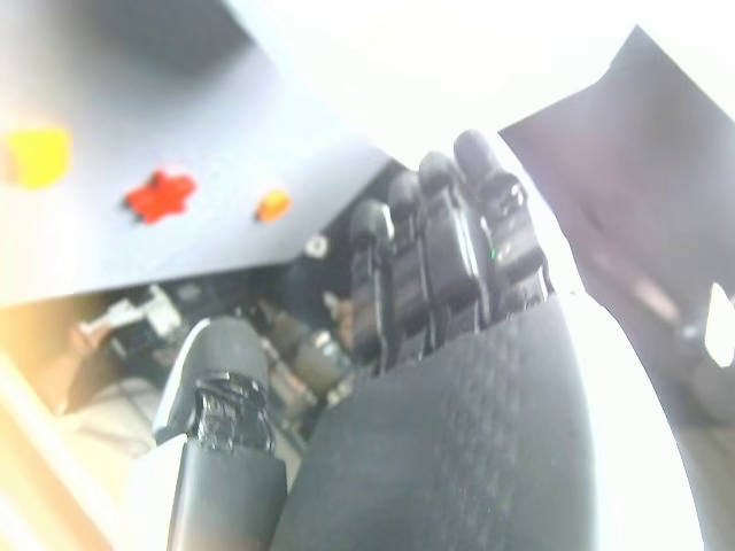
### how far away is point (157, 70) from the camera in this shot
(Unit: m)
0.262 m.

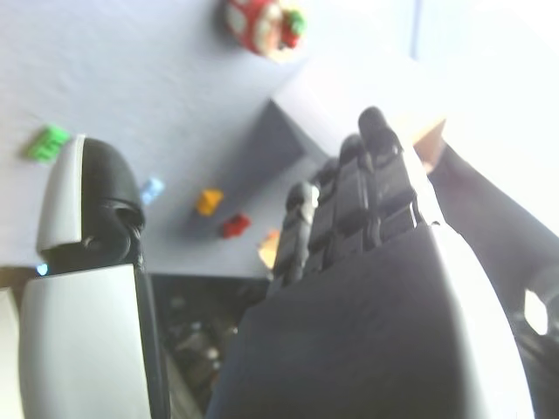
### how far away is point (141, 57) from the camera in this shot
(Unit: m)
0.243 m.

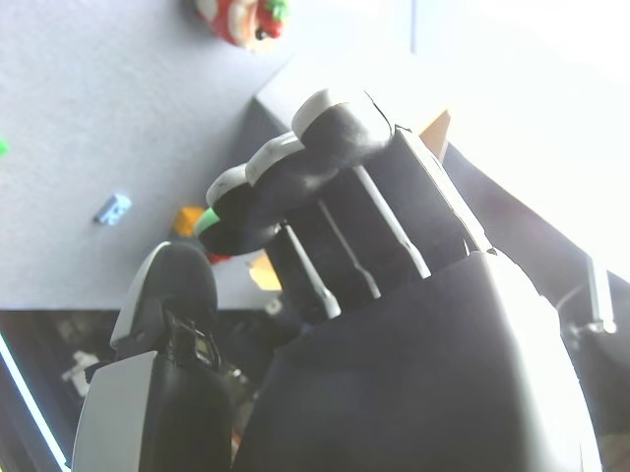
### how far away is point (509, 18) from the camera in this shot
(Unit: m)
0.374 m.

